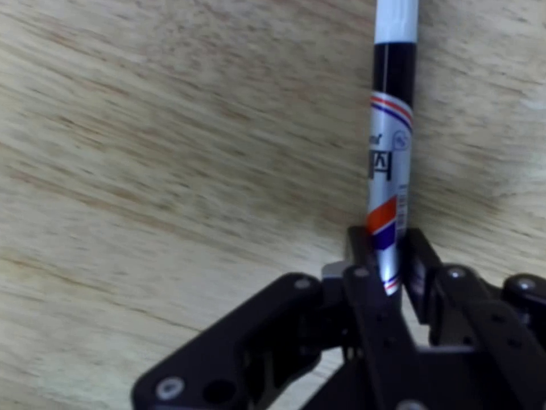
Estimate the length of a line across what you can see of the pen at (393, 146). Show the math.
Physical size ≈ 1.5 cm
Edge pixels: (369, 145), (410, 147)
Size in the image = sqrt((410 - 369)^2 + (147 - 145)^2) = 41 px
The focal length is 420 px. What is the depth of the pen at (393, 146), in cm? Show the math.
Distance from the camera = focal length * physical size / size in the image = 420 * 1.5 / 41 = 15.4 cm
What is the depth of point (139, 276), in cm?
17.6
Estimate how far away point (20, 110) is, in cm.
15.7
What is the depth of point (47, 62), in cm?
15.3
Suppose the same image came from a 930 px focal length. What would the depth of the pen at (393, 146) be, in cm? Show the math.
Distance from the camera = focal length * physical size / size in the image = 930 * 1.5 / 41 = 34.0 cm
